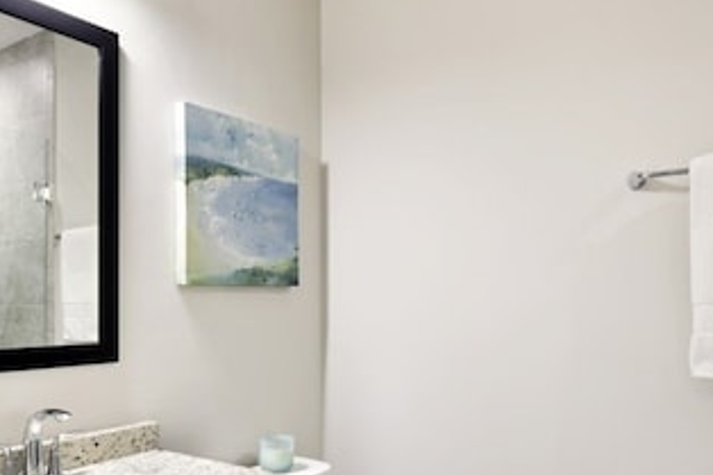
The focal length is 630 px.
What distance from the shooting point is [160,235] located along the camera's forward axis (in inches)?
64.6

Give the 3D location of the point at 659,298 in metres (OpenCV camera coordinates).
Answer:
(0.77, 0.17, 1.64)

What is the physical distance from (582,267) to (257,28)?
120cm

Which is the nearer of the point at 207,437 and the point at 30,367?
the point at 30,367

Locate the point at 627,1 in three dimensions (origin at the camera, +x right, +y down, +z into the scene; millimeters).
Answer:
(697, -597, 1766)

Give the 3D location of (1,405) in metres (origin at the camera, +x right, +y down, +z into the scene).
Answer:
(-0.74, 0.35, 1.24)

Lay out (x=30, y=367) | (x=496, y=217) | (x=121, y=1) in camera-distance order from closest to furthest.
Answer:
(x=30, y=367), (x=121, y=1), (x=496, y=217)

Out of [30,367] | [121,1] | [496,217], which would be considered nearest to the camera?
[30,367]

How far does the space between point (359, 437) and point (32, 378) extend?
1114 millimetres

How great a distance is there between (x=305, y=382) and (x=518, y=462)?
0.74 metres

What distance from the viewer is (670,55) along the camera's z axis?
1.70m

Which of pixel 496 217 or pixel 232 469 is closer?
pixel 232 469

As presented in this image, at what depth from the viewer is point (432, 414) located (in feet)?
6.37

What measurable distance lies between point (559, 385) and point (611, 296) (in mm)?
278

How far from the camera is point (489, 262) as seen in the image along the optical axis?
6.21 ft

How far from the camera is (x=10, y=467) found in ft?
3.81

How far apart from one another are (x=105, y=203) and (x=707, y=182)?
1408 millimetres

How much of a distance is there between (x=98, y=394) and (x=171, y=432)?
25 centimetres

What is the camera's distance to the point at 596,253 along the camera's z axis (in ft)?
5.69

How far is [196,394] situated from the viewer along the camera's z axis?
5.53 feet

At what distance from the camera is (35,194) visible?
1365 mm

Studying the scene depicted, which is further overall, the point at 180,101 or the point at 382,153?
the point at 382,153

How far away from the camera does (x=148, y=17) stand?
1.67 metres
